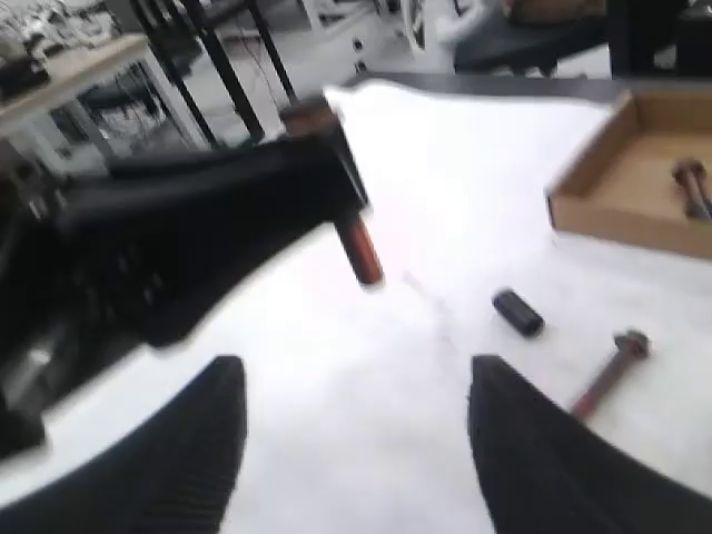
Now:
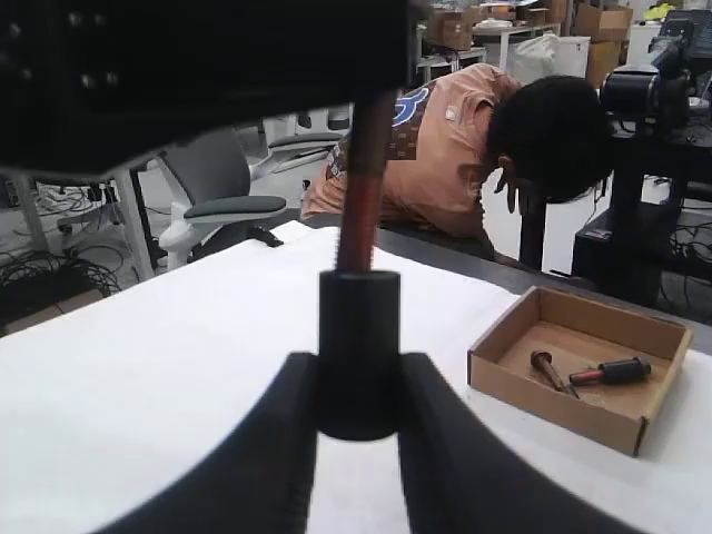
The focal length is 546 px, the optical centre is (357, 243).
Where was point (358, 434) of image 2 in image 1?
moved
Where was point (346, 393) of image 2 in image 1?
moved
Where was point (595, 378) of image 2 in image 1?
out of view
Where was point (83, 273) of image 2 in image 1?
hidden
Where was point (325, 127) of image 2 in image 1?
out of view
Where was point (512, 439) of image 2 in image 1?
[618, 288]
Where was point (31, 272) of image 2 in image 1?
hidden
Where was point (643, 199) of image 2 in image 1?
out of view
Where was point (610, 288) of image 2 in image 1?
out of view
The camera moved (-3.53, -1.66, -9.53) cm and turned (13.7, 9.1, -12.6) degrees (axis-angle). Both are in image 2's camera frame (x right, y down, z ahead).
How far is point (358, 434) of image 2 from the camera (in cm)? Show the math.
Same point in image 1: it moved, so can't triangulate
Depth: about 11.0 cm
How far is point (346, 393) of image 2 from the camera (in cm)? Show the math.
Same point in image 1: it moved, so can't triangulate
Depth: about 11.0 cm
